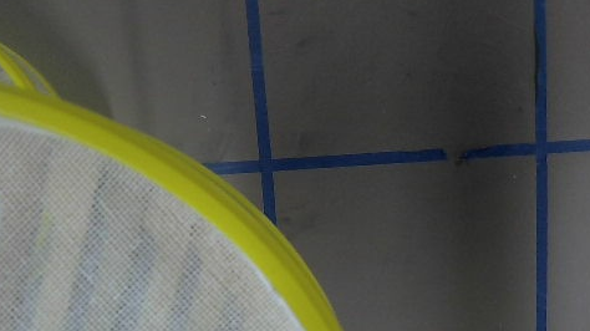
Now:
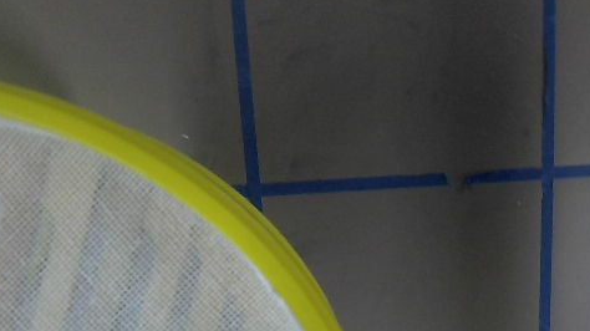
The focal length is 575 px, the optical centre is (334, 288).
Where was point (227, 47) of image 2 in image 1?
[241, 35]
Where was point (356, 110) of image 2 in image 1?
[360, 91]
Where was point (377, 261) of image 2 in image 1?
[381, 233]
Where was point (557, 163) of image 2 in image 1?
[550, 139]
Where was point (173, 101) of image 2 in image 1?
[192, 84]
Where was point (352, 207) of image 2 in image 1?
[357, 181]
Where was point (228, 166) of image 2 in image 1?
[242, 143]
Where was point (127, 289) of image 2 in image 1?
moved
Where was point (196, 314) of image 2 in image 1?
moved
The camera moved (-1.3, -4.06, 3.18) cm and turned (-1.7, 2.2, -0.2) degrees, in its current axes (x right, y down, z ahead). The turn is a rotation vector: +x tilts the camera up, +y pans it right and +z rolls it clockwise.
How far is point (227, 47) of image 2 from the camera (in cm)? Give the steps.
In image 1: (241, 35)
Lens distortion: small
With the camera's turn undone = (241, 35) rotated by (1.7, -2.2, 0.2) degrees = (218, 12)
Disparity in y = 12 - 47 = -35 px
Pixels from centre = 12 - 288 = -276 px
Depth = (focal length * move down - pixels from centre * move ahead) / disparity = (575 * (-4.06) - (-276) * 3.18) / (-35) = (-2334.5 - (-877.68)) / (-35) = -1456.82 / (-35) = 41.6 cm
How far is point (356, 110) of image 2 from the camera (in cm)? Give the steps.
In image 1: (360, 91)
Lens distortion: small
With the camera's turn undone = (360, 91) rotated by (1.7, -2.2, 0.2) degrees = (339, 72)
Disparity in y = 72 - 110 = -38 px
Pixels from centre = 72 - 288 = -216 px
Depth = (focal length * move down - pixels from centre * move ahead) / disparity = (575 * (-4.06) - (-216) * 3.18) / (-38) = (-2334.5 - (-686.88)) / (-38) = -1647.62 / (-38) = 43.4 cm
